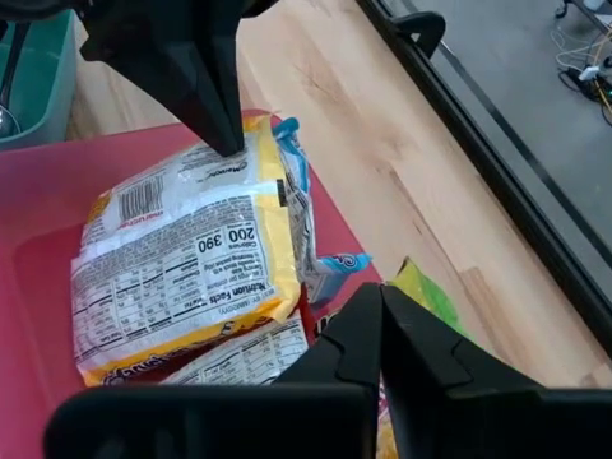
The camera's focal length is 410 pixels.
<question>Can you tell me which is farther away, the surface at (x=380, y=107) or the surface at (x=293, y=306)?</question>
<answer>the surface at (x=380, y=107)</answer>
<question>What is the depth value of the surface at (x=228, y=208) in cm?</question>
<answer>~20.4 centimetres</answer>
<question>i need the depth for the surface at (x=587, y=256)
Report lengths in cm.</question>
<answer>~169.1 centimetres</answer>
<question>What's the distance from my viewpoint to the surface at (x=61, y=70) in cm?</question>
<answer>~27.2 centimetres</answer>
<question>Depth comparison between the surface at (x=556, y=87) and the surface at (x=310, y=219): which is farther?</question>
<answer>the surface at (x=556, y=87)</answer>
<question>Measure how far the surface at (x=380, y=107) and the surface at (x=61, y=70) are from each other. Report lengths in cm.</question>
<answer>~28.1 centimetres</answer>
<question>Kindly provide the distance between the surface at (x=556, y=87) and the surface at (x=228, y=208). Report lengths in cm.</question>
<answer>~281.4 centimetres</answer>
